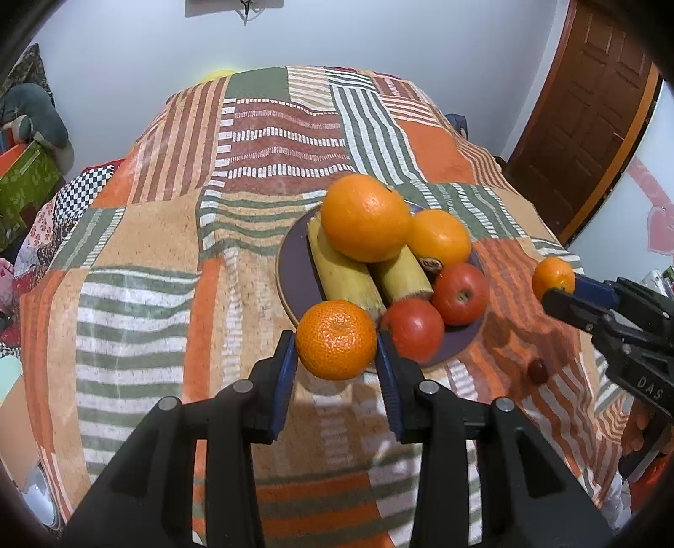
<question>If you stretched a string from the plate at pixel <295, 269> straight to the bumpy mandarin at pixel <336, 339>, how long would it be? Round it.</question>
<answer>12 cm</answer>
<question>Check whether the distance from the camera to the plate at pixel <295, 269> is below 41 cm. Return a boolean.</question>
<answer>true</answer>
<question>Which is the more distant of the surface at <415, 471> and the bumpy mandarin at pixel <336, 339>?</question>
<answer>the surface at <415, 471></answer>
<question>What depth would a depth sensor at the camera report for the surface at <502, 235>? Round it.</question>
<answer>28 cm</answer>
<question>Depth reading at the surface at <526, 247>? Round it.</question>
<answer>28 cm</answer>
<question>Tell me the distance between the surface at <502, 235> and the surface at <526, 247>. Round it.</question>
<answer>4 cm</answer>
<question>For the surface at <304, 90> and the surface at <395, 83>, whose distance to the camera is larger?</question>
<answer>the surface at <395, 83></answer>
